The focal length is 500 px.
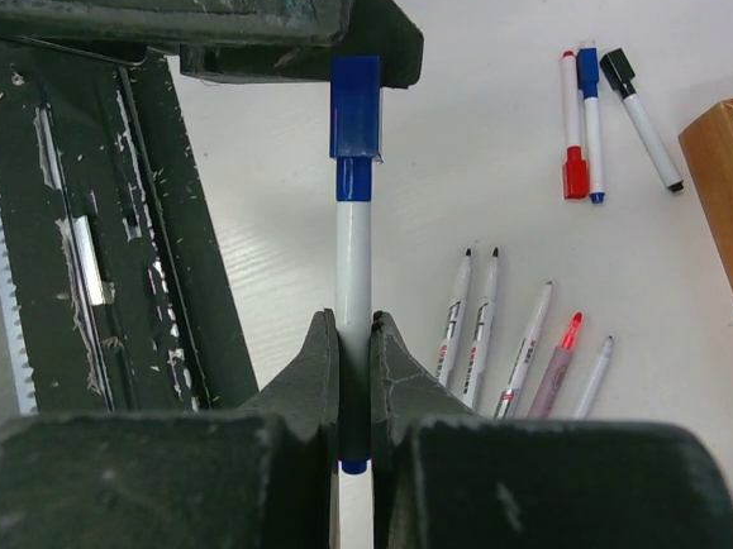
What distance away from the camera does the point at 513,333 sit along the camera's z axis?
0.319 metres

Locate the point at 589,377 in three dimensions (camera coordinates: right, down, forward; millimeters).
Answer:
(138, 64, 306)

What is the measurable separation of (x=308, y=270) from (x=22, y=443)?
1.017 ft

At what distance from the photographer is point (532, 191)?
0.332 m

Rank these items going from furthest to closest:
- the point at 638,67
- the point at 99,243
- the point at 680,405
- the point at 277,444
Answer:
the point at 99,243
the point at 638,67
the point at 680,405
the point at 277,444

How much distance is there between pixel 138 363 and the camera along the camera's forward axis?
346 mm

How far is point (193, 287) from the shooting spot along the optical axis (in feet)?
1.169

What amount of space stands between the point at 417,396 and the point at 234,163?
0.313m

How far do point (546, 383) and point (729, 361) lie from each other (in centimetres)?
11.4

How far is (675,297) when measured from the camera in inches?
12.26

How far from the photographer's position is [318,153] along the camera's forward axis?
1.166 feet

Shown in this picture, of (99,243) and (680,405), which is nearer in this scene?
(680,405)

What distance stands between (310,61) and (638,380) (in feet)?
0.929

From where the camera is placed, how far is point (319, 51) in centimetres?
12.6

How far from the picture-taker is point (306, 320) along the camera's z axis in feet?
1.109

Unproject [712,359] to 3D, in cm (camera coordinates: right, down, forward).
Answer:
(21.4, 5.3, 30.3)

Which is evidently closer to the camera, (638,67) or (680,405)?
(680,405)

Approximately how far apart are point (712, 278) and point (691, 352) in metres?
0.049

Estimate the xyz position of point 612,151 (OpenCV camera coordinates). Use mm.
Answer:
(166, -83, 330)

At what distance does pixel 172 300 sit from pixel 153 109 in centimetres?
15.3

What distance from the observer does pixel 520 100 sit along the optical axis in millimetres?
343

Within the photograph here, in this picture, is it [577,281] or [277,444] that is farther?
[577,281]

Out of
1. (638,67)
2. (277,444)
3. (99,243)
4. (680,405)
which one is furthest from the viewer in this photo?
(99,243)
